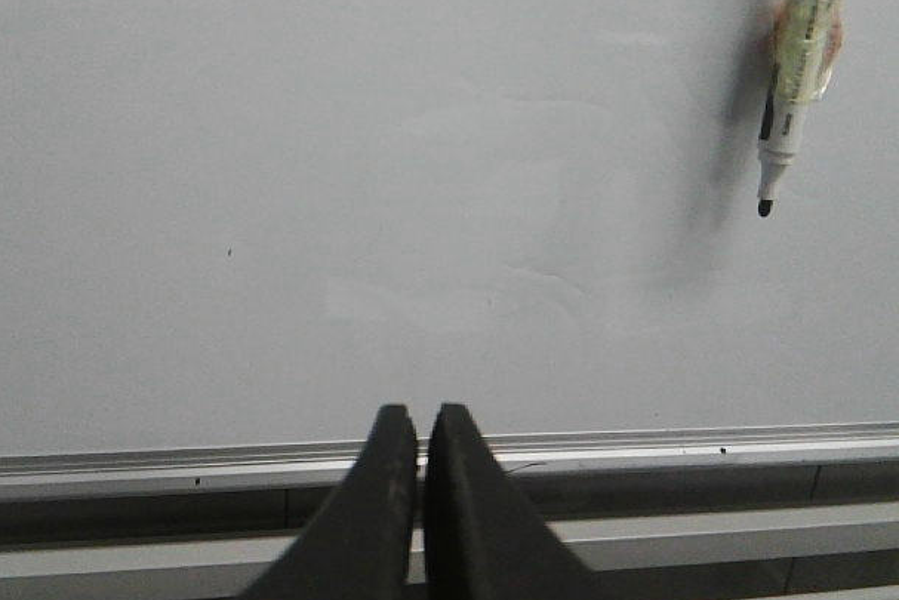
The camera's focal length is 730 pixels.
Question: Figure out the distance from the fingertips to the marker at [797, 60].
Answer: 0.247 meters

